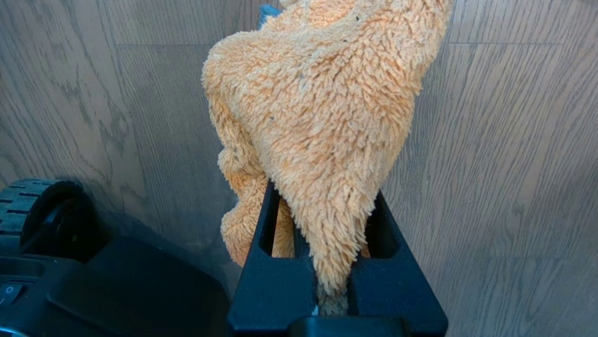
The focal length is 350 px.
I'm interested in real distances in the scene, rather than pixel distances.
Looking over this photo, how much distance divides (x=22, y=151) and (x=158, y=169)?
19.0cm

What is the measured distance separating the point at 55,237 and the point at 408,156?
46.4cm

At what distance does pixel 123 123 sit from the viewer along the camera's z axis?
43.8cm

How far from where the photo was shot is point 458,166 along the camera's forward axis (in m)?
0.47

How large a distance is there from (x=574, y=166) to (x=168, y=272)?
57.9 cm

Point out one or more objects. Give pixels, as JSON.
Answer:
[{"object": "cloth", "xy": [320, 91]}]

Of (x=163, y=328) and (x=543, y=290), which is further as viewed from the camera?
(x=543, y=290)

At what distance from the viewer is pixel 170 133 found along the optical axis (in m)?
0.44

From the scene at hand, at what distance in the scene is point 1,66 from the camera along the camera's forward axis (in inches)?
15.88

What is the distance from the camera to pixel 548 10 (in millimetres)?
374

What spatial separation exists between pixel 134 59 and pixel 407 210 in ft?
1.35

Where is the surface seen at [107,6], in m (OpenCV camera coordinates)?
(-0.215, -0.182, 0.372)

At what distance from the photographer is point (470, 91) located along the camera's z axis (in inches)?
16.37

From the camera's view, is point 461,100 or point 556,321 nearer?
point 461,100

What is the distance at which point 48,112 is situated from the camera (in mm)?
432

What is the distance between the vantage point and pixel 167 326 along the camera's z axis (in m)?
0.42

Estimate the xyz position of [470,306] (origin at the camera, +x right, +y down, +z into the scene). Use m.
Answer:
(0.288, 0.231, 0.588)

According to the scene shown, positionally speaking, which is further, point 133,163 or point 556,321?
point 556,321
